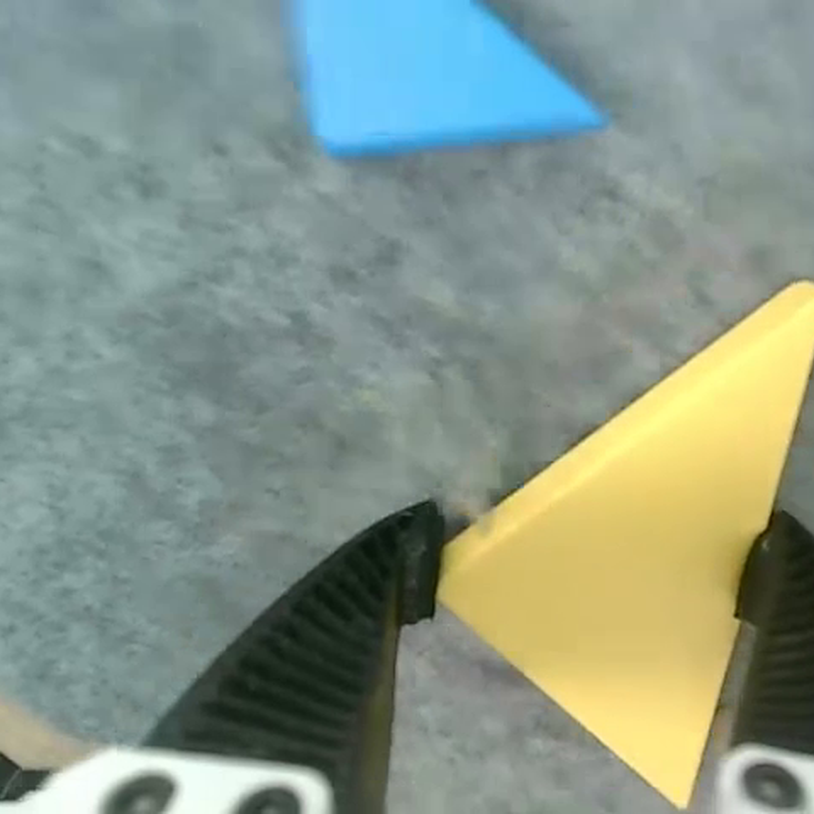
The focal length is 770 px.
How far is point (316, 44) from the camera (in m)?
0.094
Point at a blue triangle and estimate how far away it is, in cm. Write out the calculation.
Pixel: (423, 77)
Endpoints: (301, 78), (563, 78)
Size in pixels = 563 - 301 = 262 px
Physical size: about 3.3 cm
Depth = focal length * physical size / size in pixels = 770 * 3.3 / 262 = 9.7 cm
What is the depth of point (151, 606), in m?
0.137
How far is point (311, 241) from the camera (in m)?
0.113
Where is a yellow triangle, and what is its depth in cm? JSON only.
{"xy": [635, 567], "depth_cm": 12.4}
